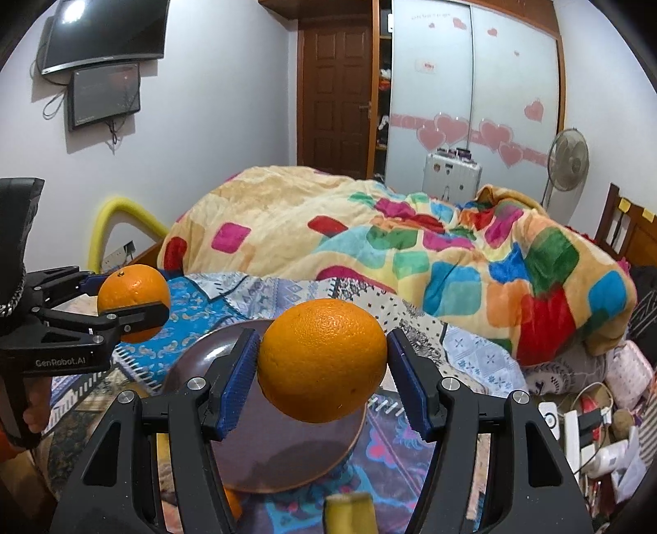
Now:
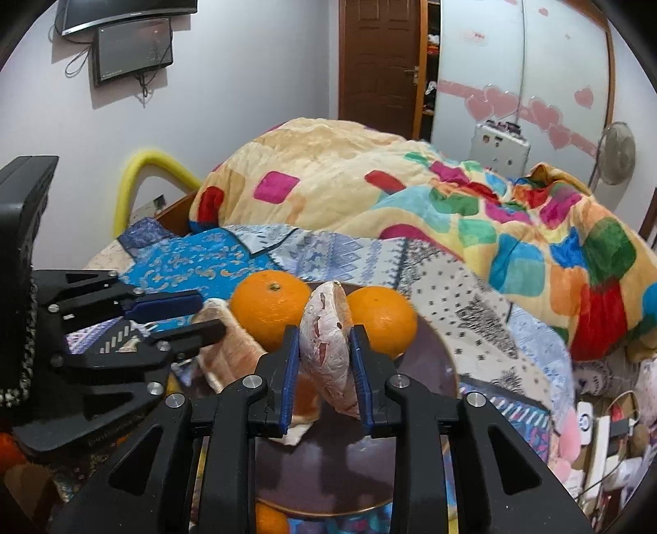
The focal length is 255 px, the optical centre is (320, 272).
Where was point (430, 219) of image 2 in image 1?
[365, 258]
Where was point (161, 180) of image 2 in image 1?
[130, 226]
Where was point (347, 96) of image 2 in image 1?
[305, 137]
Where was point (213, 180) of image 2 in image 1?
[177, 230]
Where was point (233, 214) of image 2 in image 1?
[195, 263]
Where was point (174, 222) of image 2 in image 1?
hidden
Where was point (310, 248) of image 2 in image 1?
[259, 292]
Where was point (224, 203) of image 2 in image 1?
[187, 253]
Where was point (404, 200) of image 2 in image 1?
[340, 243]
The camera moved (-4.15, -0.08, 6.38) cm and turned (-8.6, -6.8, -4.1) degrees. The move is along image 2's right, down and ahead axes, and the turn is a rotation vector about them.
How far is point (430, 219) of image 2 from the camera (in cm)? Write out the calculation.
Match in image 1: (365, 258)
Lens distortion: too large to triangulate
Depth ≈ 40.2 cm
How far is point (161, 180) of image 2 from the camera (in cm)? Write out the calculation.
Match in image 1: (130, 226)
Lens distortion: too large to triangulate
Depth ≈ 106.5 cm
